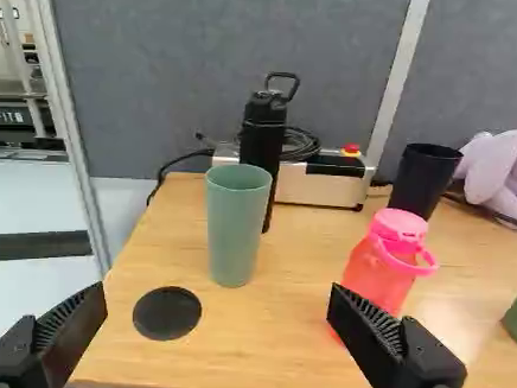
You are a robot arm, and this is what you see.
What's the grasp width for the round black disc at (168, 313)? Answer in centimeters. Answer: 9.1
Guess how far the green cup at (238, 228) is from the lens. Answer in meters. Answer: 0.367
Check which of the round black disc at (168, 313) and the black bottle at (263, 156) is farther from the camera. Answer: black bottle
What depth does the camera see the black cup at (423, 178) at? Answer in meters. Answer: 0.486
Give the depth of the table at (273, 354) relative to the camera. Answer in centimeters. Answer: 33.9
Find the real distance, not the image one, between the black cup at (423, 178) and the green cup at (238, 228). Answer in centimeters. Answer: 36.1
